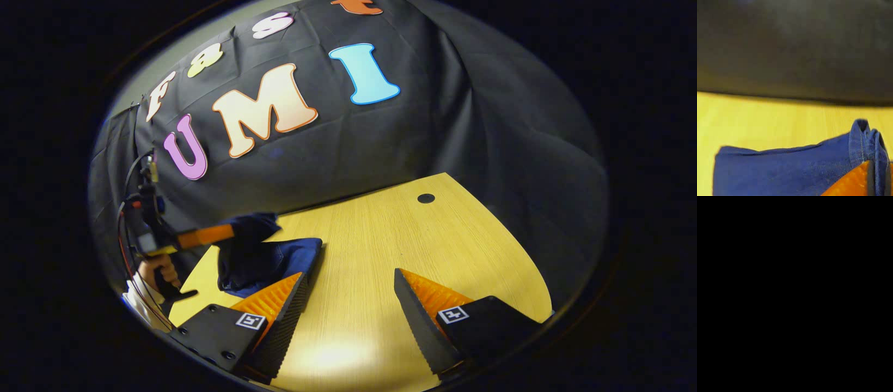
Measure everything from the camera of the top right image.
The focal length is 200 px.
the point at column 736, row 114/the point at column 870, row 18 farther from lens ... The point at column 736, row 114
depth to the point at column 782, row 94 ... 47 cm
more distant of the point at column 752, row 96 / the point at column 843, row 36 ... The point at column 752, row 96
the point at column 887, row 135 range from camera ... 39 cm
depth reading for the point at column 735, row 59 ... 42 cm
